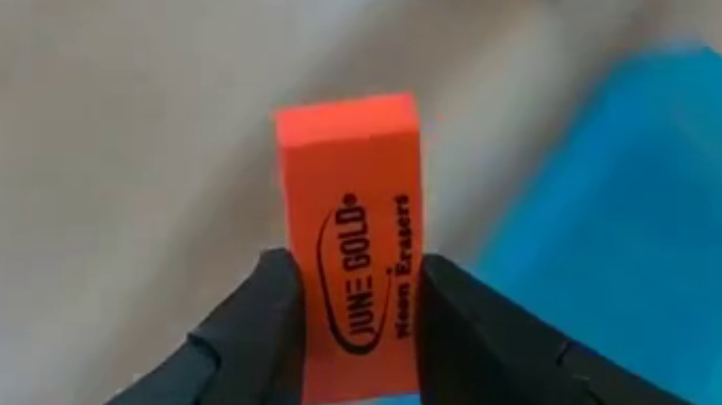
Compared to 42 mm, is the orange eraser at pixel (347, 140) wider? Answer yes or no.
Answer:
No
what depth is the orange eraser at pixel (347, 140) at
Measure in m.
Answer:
0.091 m
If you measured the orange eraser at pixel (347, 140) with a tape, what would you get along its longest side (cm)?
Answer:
4.4 cm
